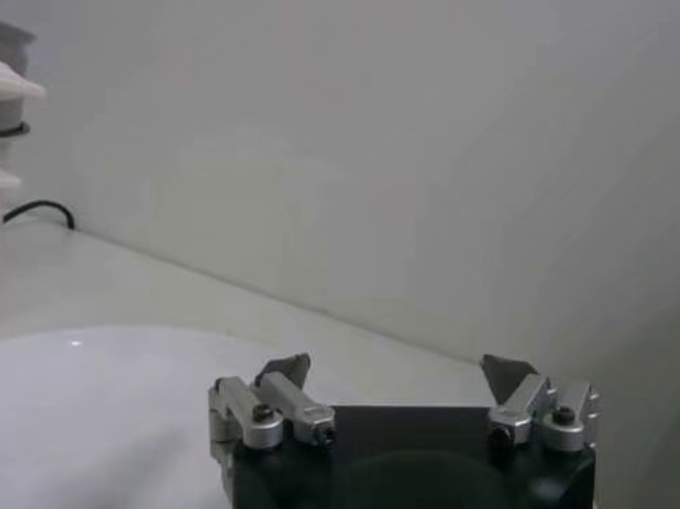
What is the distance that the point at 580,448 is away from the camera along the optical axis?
0.140 meters

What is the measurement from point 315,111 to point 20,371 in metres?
0.374

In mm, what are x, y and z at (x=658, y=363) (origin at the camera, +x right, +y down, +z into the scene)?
(377, 129, 503)

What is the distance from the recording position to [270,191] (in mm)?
559

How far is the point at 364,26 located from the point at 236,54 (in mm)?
154

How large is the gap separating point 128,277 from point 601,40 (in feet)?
1.882

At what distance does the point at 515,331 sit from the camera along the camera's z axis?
0.530 metres

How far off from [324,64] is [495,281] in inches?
12.57

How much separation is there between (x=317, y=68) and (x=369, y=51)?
61mm

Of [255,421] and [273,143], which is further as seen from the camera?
[273,143]

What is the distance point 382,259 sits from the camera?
547 millimetres

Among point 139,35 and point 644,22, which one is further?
point 139,35

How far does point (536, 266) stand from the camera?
51.0 cm

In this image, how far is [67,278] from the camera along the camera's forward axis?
48.5 centimetres

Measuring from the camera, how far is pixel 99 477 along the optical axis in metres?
0.259

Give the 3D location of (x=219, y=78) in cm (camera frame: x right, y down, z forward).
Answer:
(-14.1, -20.9, 54.8)

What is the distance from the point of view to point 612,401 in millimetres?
523

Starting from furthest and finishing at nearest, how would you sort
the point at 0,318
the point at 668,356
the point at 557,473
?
the point at 668,356
the point at 0,318
the point at 557,473

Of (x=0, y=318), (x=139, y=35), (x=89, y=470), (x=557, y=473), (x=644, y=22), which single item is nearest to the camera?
(x=557, y=473)

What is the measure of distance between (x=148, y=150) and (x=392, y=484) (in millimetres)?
557

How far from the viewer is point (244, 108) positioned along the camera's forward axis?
54.8 centimetres

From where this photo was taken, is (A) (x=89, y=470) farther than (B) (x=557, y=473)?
Yes

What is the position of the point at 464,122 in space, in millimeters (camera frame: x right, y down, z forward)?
(140, -147, 496)
